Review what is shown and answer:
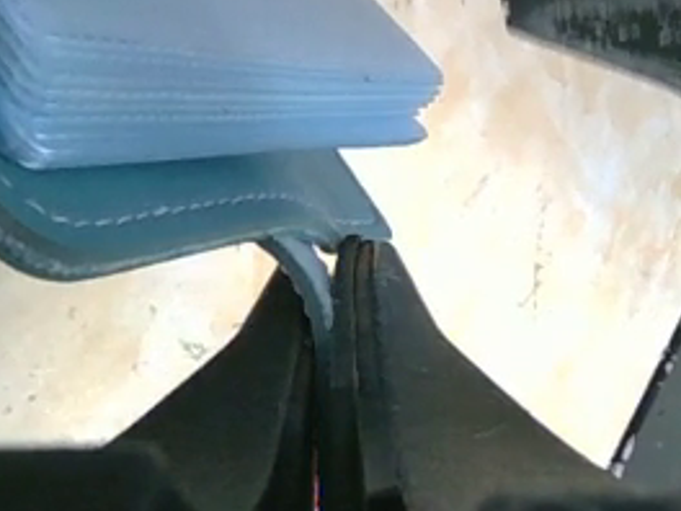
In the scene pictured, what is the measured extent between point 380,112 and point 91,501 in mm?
104

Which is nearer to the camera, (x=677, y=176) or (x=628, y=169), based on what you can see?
(x=628, y=169)

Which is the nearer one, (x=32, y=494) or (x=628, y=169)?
(x=32, y=494)

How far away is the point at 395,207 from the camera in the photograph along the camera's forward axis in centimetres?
25.3

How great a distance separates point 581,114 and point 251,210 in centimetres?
22.4

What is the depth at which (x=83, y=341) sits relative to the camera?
18.9cm

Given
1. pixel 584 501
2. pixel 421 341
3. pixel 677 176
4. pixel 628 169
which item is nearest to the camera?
pixel 584 501

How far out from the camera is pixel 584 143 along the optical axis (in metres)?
0.325

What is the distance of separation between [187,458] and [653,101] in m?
0.311

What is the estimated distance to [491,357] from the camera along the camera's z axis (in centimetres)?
30.2

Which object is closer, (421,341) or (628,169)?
(421,341)

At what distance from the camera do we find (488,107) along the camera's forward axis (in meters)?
0.280

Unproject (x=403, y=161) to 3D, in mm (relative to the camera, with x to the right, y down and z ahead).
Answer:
(14, -22, 253)

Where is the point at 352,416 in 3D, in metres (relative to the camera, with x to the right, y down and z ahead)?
(0.001, 0.013, 0.093)

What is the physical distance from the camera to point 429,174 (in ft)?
0.864

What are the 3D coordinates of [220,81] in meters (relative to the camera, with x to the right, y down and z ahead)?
(-0.011, -0.017, 0.104)

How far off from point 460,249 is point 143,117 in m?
0.191

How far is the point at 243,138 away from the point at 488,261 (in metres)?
0.188

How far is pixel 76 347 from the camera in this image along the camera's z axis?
188mm

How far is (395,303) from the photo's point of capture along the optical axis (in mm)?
122

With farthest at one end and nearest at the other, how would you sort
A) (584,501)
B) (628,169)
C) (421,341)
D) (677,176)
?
1. (677,176)
2. (628,169)
3. (421,341)
4. (584,501)

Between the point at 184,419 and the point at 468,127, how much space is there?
193 mm

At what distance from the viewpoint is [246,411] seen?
9.1 cm
